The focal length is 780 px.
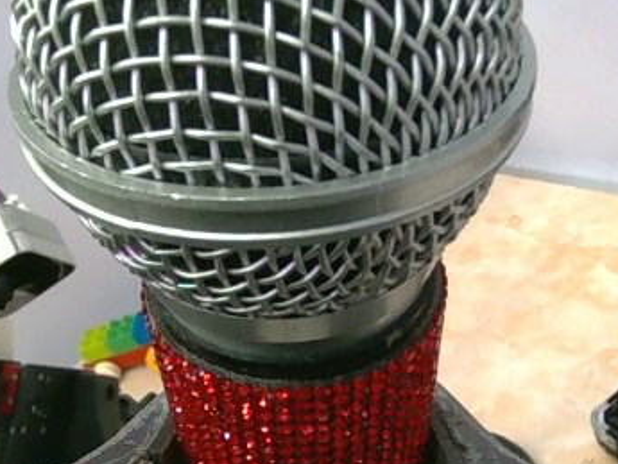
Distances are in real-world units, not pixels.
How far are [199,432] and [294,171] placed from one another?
0.04 metres

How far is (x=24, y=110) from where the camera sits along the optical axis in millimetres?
73

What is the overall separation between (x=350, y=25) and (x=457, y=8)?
0.034 feet

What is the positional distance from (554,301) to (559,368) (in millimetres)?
75

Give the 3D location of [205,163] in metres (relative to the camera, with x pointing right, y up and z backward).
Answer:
(-0.008, 0.005, -0.063)

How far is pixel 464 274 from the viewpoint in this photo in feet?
2.33

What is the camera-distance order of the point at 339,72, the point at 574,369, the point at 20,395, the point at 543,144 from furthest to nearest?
the point at 543,144 → the point at 574,369 → the point at 20,395 → the point at 339,72

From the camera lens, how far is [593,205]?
711 mm

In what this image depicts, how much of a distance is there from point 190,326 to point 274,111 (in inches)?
1.22

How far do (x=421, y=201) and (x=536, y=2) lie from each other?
26.68 inches

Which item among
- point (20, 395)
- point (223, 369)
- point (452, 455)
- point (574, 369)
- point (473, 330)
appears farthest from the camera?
point (473, 330)

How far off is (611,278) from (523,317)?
0.257 ft

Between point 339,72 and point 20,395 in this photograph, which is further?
point 20,395

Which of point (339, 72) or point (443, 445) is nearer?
point (339, 72)

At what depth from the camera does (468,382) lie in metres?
0.60

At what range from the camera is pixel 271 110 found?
6.2 centimetres

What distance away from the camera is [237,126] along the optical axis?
0.205ft

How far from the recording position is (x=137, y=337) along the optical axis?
0.77 meters

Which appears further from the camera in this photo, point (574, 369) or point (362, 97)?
point (574, 369)

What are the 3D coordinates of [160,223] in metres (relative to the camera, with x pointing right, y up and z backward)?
(-0.012, 0.001, -0.066)

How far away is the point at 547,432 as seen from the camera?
0.53 metres

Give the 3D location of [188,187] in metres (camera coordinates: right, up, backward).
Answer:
(-0.010, 0.004, -0.065)

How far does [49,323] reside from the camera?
88.3 centimetres
